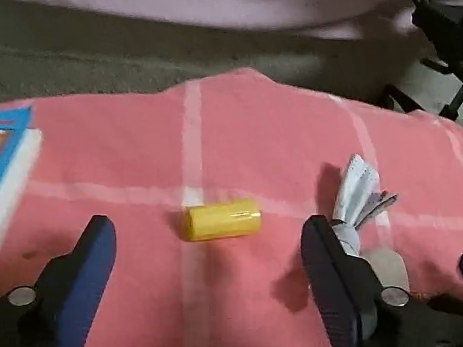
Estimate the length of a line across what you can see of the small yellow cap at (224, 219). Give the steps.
Actual size ~ 3.2 cm
Edge pixels: (184, 226), (260, 214)
Size in pixels = sqrt((260 - 184)**2 + (226 - 214)**2) = 77 px
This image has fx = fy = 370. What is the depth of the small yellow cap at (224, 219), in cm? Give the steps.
Depth = focal length * actual size / size in pixels = 370 * 3.2 / 77 = 15.4 cm
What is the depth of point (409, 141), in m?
0.231
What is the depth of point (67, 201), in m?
0.158
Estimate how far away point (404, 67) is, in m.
1.111
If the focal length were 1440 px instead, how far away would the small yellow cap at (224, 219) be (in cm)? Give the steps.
Depth = focal length * actual size / size in pixels = 1440 * 3.2 / 77 = 59.8 cm
